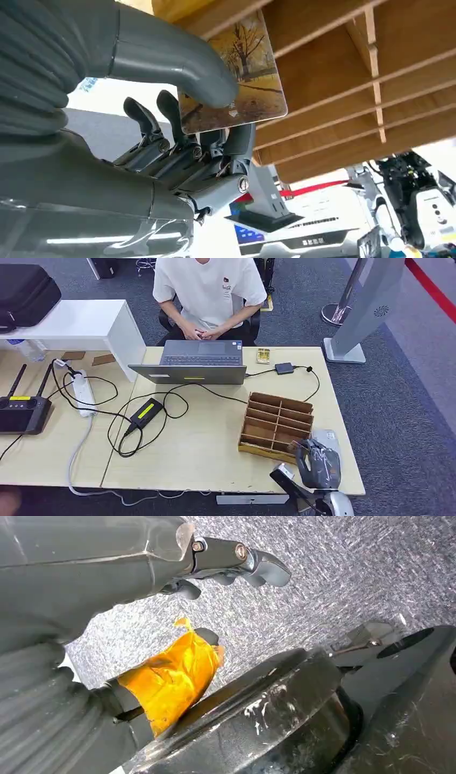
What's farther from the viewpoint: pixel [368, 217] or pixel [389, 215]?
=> That's pixel [368, 217].
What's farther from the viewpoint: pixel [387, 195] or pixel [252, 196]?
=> That's pixel [387, 195].
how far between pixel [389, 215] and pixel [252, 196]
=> Just about 3.4 ft.
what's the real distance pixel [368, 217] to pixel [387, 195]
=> About 18.3 ft apart.
